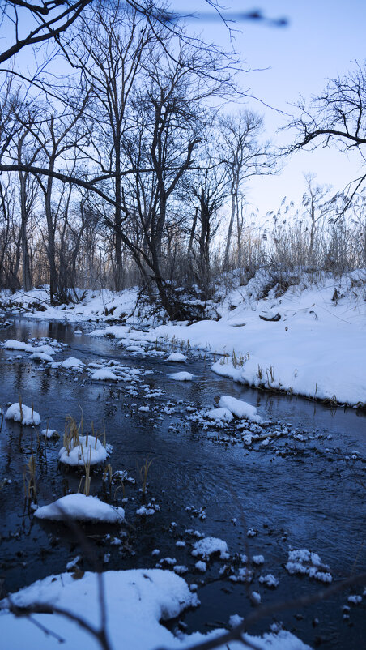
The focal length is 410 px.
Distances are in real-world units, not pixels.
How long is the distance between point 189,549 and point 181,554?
0.17ft

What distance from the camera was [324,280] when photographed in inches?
395

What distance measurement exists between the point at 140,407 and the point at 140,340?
5354 millimetres

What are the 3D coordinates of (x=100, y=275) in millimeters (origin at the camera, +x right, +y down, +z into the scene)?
(-5067, -3020, 25016)

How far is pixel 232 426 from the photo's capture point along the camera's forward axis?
3988 millimetres

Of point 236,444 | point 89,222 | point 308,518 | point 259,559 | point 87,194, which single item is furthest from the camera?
point 89,222

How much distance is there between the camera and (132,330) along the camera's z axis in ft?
37.3

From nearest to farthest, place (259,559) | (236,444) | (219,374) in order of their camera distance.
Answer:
(259,559) < (236,444) < (219,374)

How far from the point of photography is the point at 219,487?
2766 millimetres

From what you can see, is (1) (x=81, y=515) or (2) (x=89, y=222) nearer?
(1) (x=81, y=515)

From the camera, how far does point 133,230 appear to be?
15.2 meters

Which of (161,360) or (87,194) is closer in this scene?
(161,360)

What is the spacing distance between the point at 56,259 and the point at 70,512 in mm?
23435

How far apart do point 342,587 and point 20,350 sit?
7826 millimetres

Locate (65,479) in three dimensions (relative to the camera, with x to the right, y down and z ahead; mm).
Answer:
(-796, 1043, 2742)

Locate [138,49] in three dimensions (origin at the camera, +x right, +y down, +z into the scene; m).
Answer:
(-0.69, -4.23, 6.25)

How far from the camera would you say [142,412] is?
4.25m

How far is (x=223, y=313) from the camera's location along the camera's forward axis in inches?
475

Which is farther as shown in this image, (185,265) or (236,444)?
(185,265)

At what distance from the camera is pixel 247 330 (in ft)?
28.6

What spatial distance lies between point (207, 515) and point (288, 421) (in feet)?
6.76

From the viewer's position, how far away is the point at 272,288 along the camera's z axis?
11594 millimetres

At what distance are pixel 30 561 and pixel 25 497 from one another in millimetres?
603
